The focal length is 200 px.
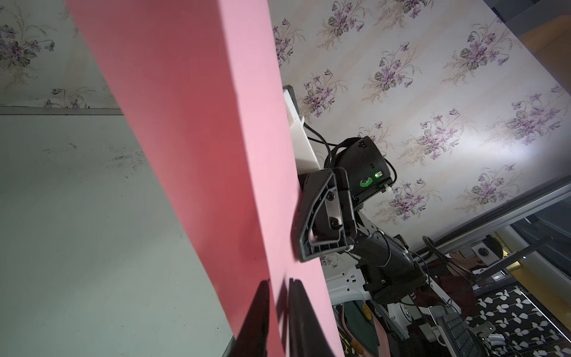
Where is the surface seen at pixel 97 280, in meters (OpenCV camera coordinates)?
(-0.360, 0.192, 0.391)

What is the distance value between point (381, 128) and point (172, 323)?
2.469ft

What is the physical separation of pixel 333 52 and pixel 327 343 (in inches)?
29.16

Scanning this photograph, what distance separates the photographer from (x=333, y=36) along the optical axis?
639mm

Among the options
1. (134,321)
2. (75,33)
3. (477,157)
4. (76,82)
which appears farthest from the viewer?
(477,157)

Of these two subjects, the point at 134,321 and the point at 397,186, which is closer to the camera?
the point at 134,321

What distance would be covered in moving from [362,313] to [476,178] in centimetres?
76.1

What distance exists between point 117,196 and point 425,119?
2.914 feet

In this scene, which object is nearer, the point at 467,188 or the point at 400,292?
the point at 400,292

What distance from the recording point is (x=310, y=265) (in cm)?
15.3

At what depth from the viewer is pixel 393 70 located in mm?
610

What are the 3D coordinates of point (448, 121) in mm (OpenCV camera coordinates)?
(496, -151, 593)

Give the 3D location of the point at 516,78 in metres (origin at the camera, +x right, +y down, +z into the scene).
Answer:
(0.616, -0.241, 0.525)

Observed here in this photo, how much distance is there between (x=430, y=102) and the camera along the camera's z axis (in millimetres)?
598

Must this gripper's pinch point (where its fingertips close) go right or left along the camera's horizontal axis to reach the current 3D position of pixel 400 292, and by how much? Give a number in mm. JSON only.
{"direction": "right", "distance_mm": 244}

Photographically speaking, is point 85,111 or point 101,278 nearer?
point 101,278

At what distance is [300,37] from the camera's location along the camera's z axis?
669mm

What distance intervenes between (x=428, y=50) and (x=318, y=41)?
1.053ft

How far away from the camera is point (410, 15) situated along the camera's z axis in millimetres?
569

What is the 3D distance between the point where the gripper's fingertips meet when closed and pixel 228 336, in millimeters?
539

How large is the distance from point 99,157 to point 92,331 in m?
0.385

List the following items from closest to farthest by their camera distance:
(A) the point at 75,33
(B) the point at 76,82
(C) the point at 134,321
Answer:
(C) the point at 134,321
(A) the point at 75,33
(B) the point at 76,82

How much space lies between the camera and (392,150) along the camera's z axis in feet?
2.164

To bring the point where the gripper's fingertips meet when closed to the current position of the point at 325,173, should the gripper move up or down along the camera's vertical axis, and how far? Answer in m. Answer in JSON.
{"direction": "up", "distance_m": 0.053}

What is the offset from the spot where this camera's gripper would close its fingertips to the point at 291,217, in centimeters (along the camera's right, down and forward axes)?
(0.6, -2.6, 3.2)

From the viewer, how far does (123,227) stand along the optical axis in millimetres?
476

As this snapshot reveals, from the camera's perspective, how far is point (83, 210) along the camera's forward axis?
0.440 metres
